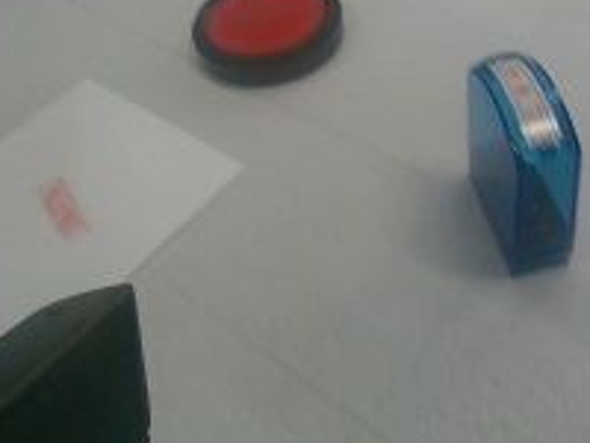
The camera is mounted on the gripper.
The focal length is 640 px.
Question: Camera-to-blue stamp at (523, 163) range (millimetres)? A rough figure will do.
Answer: 172 millimetres

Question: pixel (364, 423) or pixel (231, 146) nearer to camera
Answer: pixel (364, 423)

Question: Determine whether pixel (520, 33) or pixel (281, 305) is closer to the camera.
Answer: pixel (281, 305)

